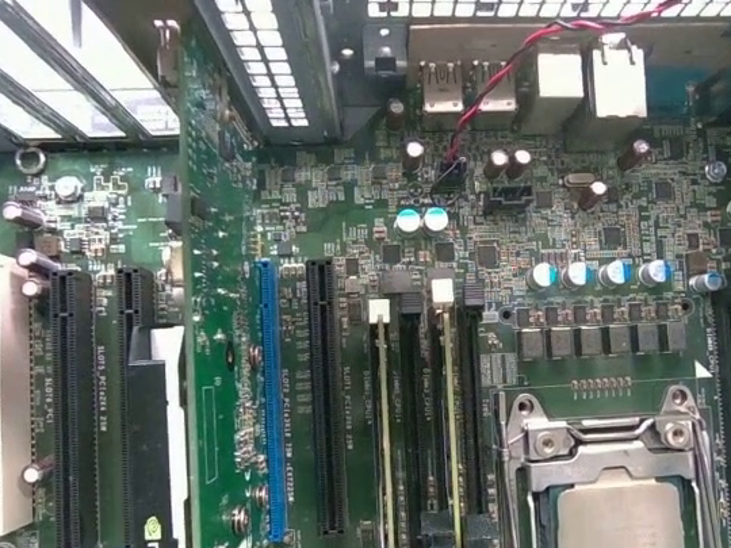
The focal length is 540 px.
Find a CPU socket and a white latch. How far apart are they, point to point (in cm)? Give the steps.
CPU socket: at (613, 501), depth: about 18.0 cm
White latch: at (441, 288), depth: about 16.8 cm
Offset in the image plane: about 9.2 cm
Depth offset = 18.0 - 16.8 = 1.2 cm
Straight-line distance = sqrt(offset in the image plane^2 + depth offset^2) = sqrt(9.2^2 + 1.2^2) = 9.3 cm
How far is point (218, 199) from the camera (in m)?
0.13
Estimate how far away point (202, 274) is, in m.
0.12
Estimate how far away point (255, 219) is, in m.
0.18
